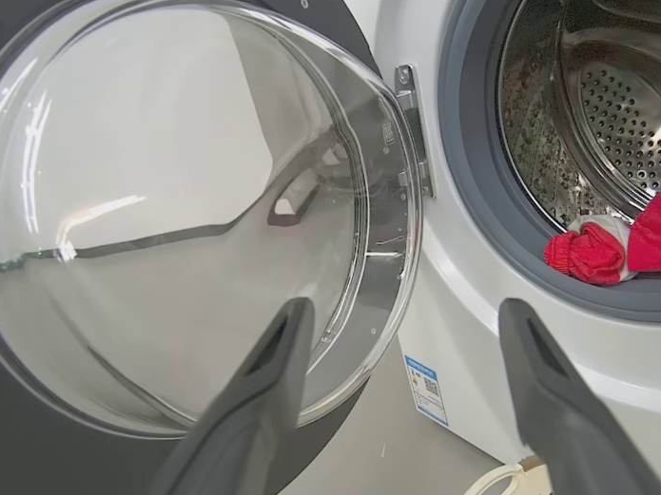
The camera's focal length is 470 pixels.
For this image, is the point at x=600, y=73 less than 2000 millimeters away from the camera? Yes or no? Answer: yes
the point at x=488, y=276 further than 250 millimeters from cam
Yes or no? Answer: yes
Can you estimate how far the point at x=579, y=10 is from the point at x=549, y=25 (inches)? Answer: 2 inches
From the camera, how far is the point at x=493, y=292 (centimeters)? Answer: 49 centimeters
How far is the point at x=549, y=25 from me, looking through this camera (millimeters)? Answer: 636 millimeters
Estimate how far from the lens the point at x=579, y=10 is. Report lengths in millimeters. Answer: 635 millimeters
